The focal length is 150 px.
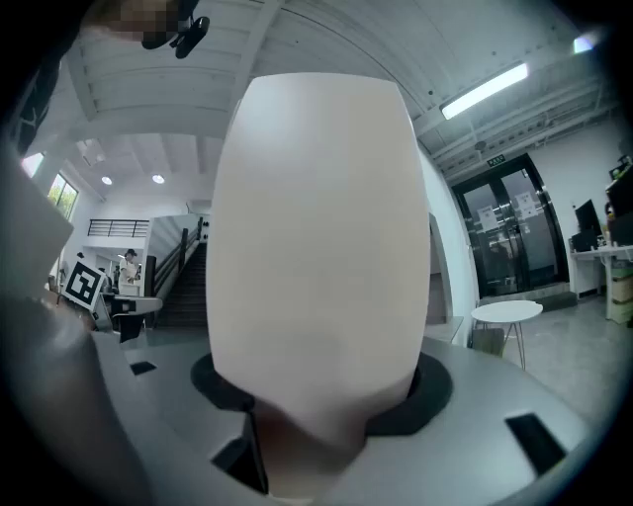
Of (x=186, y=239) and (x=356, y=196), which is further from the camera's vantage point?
(x=186, y=239)

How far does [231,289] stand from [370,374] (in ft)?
0.210

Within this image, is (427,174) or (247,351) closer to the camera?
(247,351)

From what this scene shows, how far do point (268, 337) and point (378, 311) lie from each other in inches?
1.63

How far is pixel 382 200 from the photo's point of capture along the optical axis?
5.4cm

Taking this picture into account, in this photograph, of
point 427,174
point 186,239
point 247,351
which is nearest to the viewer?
point 247,351

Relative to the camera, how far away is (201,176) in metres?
5.235

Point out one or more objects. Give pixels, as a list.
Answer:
- round white table (507, 310)

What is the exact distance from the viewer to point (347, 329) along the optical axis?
5.0 centimetres

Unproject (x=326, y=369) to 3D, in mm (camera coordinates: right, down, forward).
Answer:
(4, 45, 49)

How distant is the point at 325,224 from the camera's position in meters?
0.053

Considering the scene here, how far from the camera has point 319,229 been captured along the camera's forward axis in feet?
0.172

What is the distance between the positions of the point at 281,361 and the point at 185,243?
19.234ft

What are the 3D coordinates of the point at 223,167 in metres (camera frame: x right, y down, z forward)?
(-0.041, -0.037, 0.054)

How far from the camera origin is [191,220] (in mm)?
5049

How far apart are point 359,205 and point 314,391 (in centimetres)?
7.7

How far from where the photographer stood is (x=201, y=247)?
544.9cm

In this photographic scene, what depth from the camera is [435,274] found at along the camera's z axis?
2.500 feet
